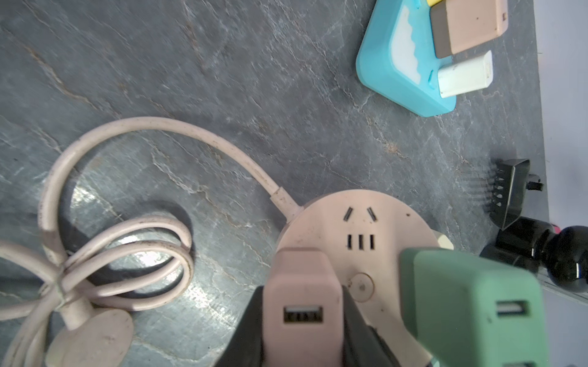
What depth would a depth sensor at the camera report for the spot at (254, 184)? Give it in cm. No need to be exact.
It's roughly 17 centimeters from the lens.
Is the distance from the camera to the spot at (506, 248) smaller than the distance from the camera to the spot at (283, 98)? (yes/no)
No.
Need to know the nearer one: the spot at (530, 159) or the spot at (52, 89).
Should be the spot at (52, 89).
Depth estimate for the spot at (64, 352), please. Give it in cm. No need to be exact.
I'd estimate 12 centimeters.
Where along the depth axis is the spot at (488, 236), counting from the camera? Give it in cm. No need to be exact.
It's about 38 centimeters away.
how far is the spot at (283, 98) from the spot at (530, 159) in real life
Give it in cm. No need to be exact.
I'd say 53 centimeters.
